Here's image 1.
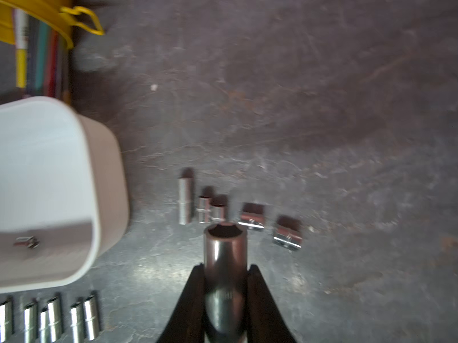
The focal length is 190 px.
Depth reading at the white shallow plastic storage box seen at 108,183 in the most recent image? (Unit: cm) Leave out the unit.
19.3

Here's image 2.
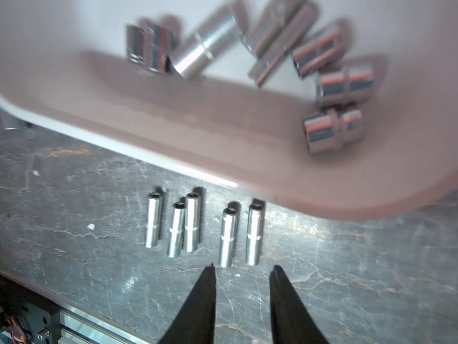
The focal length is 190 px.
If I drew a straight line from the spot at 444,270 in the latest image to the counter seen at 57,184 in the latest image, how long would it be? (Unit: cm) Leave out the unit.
35.0

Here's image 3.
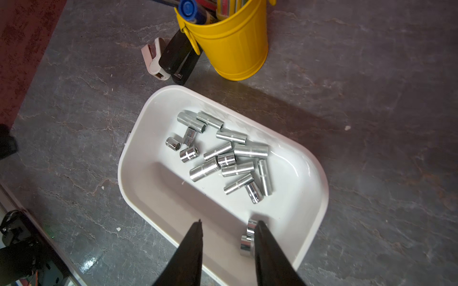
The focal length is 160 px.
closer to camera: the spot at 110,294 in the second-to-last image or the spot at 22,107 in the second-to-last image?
spot at 22,107 in the second-to-last image

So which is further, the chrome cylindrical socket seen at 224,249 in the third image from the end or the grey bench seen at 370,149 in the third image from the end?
grey bench

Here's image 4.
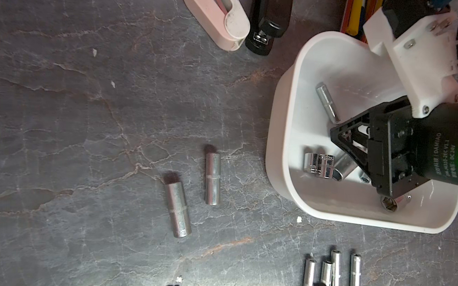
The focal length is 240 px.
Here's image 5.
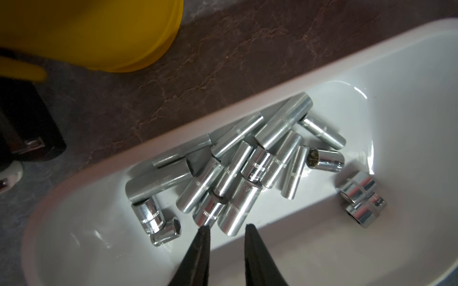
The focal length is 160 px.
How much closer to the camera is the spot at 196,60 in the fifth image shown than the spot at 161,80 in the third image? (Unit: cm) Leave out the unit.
19.3

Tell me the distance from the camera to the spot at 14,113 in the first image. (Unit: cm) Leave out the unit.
18.7

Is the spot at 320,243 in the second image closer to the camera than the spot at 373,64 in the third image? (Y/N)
Y.

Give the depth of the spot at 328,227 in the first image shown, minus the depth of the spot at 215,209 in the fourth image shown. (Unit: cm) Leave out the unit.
-3.3

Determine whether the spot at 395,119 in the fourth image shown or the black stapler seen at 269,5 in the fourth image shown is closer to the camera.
spot at 395,119 in the fourth image shown

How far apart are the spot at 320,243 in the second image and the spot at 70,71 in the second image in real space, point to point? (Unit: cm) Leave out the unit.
22.9

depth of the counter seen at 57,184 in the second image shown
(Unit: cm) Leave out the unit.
21.8

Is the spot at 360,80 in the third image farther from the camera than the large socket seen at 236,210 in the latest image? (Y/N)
Y.

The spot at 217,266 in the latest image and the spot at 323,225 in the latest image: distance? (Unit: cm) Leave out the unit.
11.4

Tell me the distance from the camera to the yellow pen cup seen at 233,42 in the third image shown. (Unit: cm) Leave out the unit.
18.0

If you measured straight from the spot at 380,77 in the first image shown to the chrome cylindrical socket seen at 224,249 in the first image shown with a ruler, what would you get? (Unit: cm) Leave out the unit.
23.2

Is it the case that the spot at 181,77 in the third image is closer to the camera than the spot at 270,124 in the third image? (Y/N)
N.

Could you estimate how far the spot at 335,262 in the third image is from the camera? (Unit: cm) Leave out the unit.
20.3

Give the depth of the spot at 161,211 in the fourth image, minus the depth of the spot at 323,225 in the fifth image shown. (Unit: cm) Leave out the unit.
6.4

